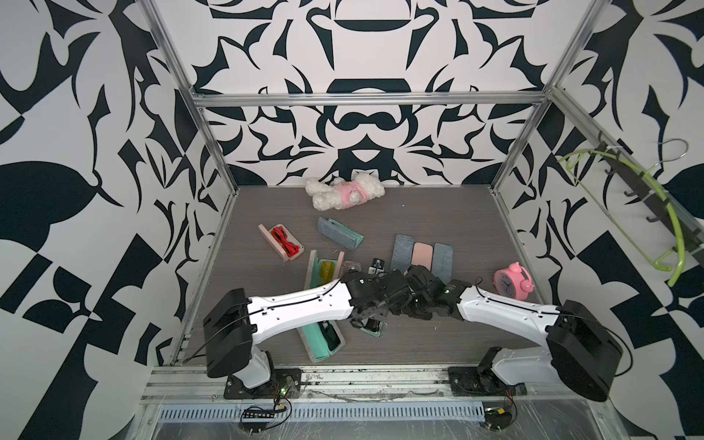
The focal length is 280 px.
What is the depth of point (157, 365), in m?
0.80
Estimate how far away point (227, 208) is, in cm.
121.7
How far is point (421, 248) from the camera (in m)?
1.00
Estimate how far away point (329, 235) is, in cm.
101.2
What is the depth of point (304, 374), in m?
0.77
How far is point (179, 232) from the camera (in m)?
0.91
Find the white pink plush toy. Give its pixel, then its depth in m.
(341, 193), 1.079 m
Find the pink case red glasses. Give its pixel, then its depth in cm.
(289, 248), 100.7 cm
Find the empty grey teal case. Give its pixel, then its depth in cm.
(334, 229), 99.1 cm
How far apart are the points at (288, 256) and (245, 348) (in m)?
0.60
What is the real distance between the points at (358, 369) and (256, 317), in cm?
47.7
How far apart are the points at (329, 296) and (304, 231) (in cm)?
58.9
